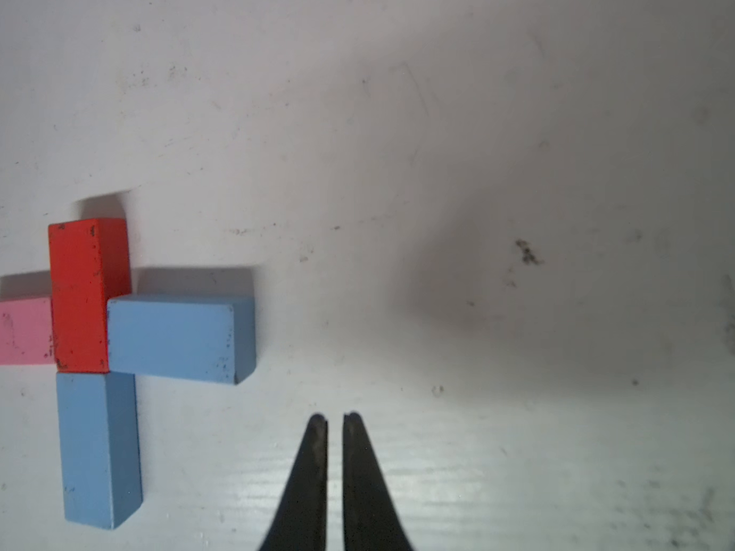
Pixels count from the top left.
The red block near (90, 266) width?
3.1 centimeters

